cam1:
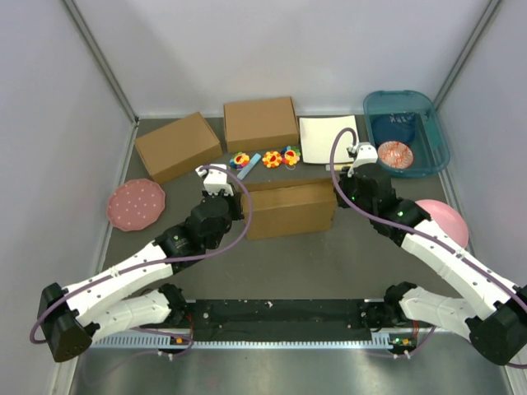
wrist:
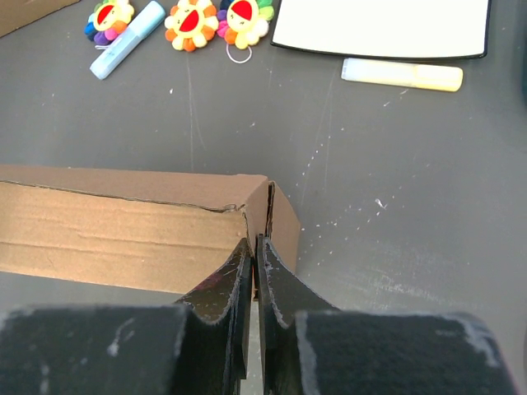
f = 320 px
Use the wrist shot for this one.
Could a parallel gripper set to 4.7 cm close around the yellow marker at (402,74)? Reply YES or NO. YES.
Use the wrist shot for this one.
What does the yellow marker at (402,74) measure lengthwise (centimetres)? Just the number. 11.7
